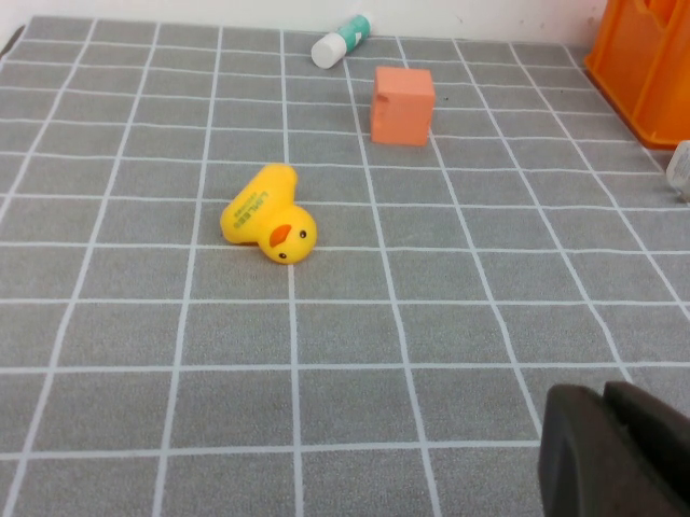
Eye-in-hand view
Let me know the depth of the duck at pixel (270, 218).
[A] 60.7 centimetres
[B] 31.0 centimetres
[C] 15.8 centimetres
=> B
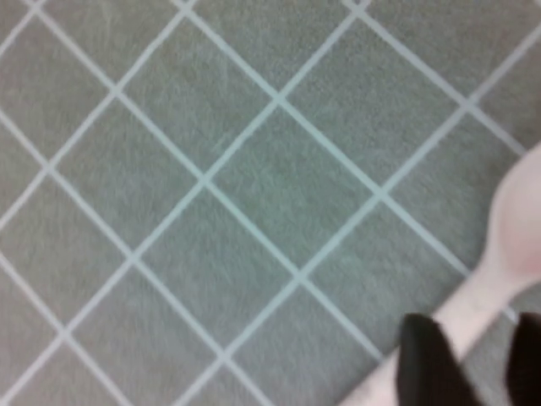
Let me know the depth of point (436, 277).
[A] 17.3 centimetres
[B] 9.7 centimetres
=> A
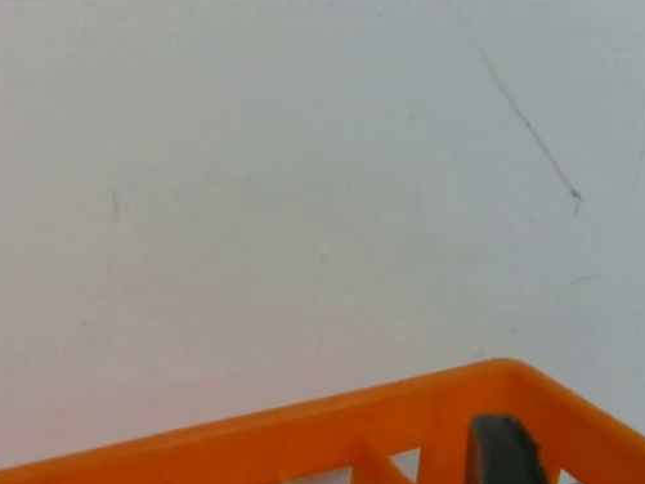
Let me know the depth of point (198, 282).
[A] 27.2 centimetres
[B] 17.4 centimetres
[C] 7.1 centimetres
[D] 11.1 centimetres
=> A
